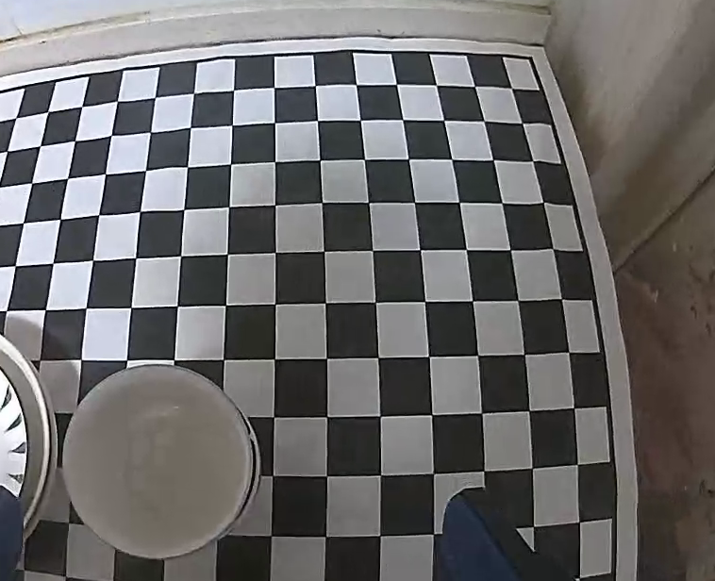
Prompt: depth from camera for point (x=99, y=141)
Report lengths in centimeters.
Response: Close to 50.1 centimeters.

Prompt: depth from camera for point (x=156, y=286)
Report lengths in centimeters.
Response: Close to 45.0 centimeters.

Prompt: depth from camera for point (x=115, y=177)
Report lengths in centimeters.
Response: Close to 48.6 centimeters.

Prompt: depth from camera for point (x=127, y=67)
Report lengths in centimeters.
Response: Close to 53.7 centimeters.

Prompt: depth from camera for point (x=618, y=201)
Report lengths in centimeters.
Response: Close to 56.6 centimeters.

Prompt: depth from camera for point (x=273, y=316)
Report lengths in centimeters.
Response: Close to 44.6 centimeters.

